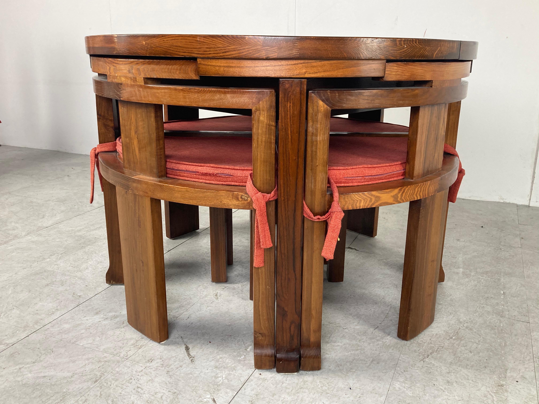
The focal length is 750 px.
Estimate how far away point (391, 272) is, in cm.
258.1
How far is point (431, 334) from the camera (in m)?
2.144
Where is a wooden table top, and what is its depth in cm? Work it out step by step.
Position in the image: (282, 48)
Edges: (88, 45), (476, 50)
Size in the image = sqrt((476 - 88)^2 + (50 - 45)^2) = 388 px
Actual size: about 90.0 cm
Depth = focal length * actual size / size in the image = 750 * 90.0 / 388 = 174.0 cm
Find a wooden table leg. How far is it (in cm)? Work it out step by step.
Position in the image: (290, 223)
Edges: (286, 372), (292, 79)
Size in the image = sqrt((292 - 286)^2 + (372 - 79)^2) = 293 px
Actual size: about 71.7 cm
Depth = focal length * actual size / size in the image = 750 * 71.7 / 293 = 183.5 cm
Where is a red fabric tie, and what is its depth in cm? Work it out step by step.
Position in the image: (260, 221)
Edges: (251, 173), (262, 265)
Size in the image = sqrt((262 - 251)^2 + (265 - 173)^2) = 93 px
Actual size: about 22.6 cm
Depth = focal length * actual size / size in the image = 750 * 22.6 / 93 = 182.3 cm
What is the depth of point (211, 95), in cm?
176.2
